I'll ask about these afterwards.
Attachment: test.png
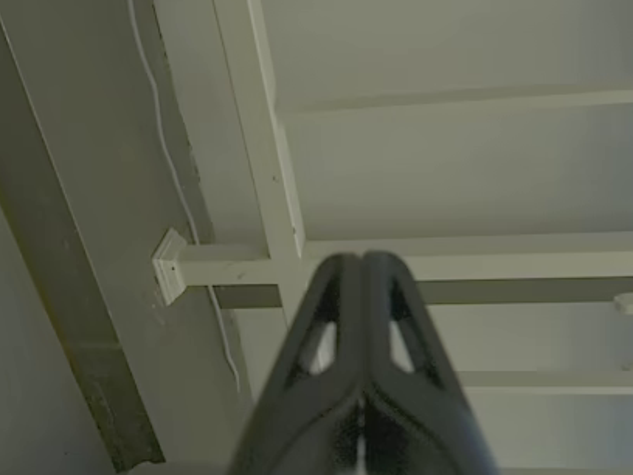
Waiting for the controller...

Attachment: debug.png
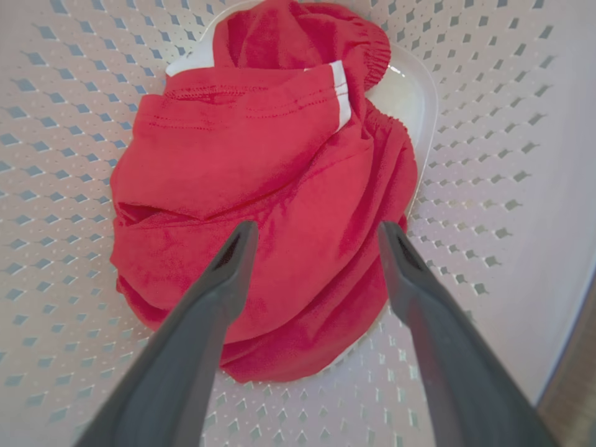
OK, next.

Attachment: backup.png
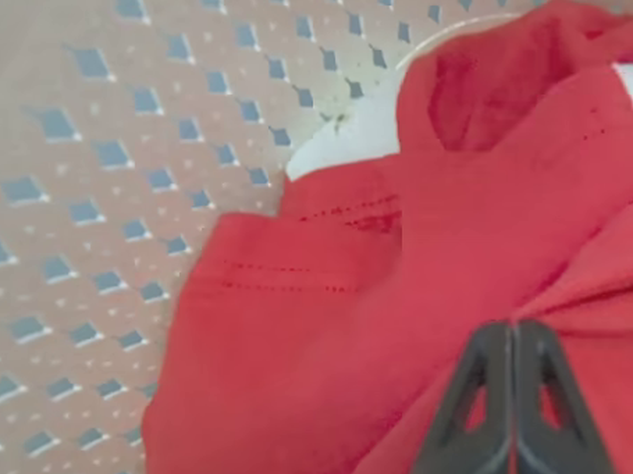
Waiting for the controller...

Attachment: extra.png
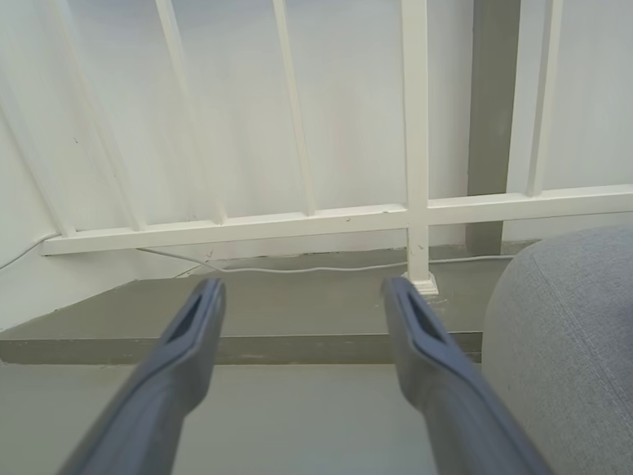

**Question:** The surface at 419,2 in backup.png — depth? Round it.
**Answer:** about 17 centimeters

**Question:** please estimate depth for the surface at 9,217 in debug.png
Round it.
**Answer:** about 14 centimeters

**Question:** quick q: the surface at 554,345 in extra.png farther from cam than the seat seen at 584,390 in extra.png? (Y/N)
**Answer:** Y

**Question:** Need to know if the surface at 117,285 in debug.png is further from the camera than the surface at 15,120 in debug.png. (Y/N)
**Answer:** Y

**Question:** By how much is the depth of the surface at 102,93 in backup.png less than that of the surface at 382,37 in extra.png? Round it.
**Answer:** 74 centimeters

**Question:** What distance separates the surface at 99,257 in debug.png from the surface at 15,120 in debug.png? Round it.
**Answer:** about 9 centimeters

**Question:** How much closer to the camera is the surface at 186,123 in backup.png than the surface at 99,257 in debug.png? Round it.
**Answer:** 3 centimeters

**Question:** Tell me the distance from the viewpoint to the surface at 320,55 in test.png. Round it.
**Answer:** about 105 centimeters

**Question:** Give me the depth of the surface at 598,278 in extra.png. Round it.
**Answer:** about 38 centimeters

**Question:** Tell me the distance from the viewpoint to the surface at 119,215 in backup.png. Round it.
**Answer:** about 16 centimeters

